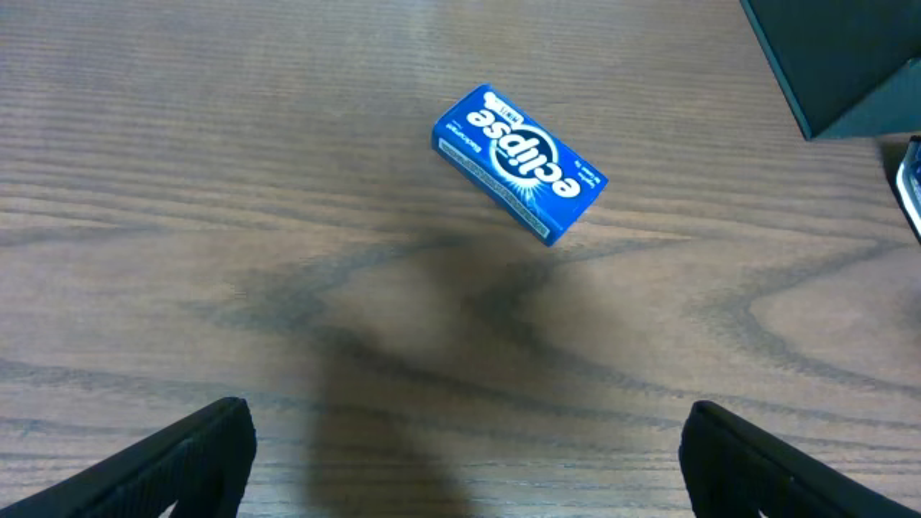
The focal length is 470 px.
Before the grasp: does the blue Eclipse gum box @ column 513, row 158 fit within a 2 cm grip aperture?
no
Give the true size of the blue Eclipse gum box @ column 513, row 158 along its longest axis. (in centimetres) Tell me briefly.
7.7 cm, roughly.
